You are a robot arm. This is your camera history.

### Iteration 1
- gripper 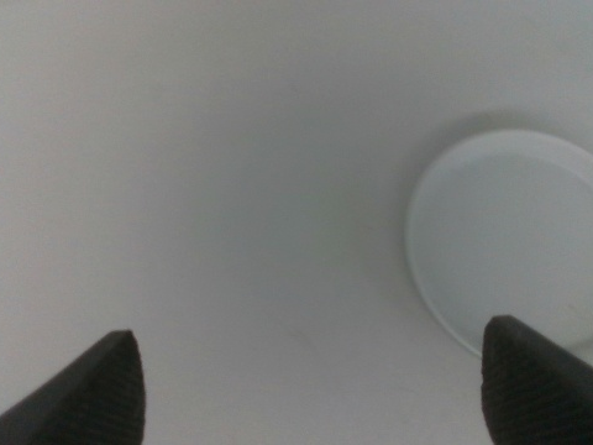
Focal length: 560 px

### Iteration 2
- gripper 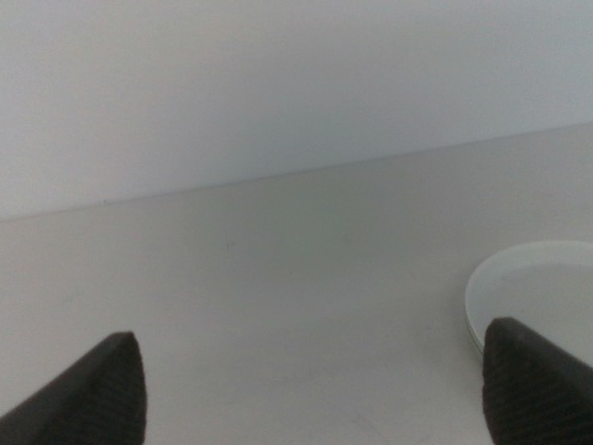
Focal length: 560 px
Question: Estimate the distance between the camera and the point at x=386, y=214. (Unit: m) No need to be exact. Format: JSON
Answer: {"estimate_m": 0.58}

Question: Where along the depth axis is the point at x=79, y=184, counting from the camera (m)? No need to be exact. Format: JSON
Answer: {"estimate_m": 0.60}

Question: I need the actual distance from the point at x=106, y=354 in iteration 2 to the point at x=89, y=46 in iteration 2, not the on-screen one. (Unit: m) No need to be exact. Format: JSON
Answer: {"estimate_m": 0.50}

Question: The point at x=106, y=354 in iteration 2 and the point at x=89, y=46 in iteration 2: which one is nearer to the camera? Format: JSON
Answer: {"estimate": "point at x=106, y=354 in iteration 2"}

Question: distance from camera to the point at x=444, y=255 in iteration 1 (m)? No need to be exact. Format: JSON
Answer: {"estimate_m": 0.45}

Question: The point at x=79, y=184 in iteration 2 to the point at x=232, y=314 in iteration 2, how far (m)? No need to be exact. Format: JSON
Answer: {"estimate_m": 0.25}

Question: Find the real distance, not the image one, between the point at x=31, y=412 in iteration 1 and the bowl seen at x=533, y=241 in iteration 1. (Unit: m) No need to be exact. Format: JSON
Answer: {"estimate_m": 0.44}

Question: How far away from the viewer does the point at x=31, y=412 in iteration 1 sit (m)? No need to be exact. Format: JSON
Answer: {"estimate_m": 0.09}

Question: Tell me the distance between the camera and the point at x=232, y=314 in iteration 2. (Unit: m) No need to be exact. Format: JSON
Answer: {"estimate_m": 0.46}

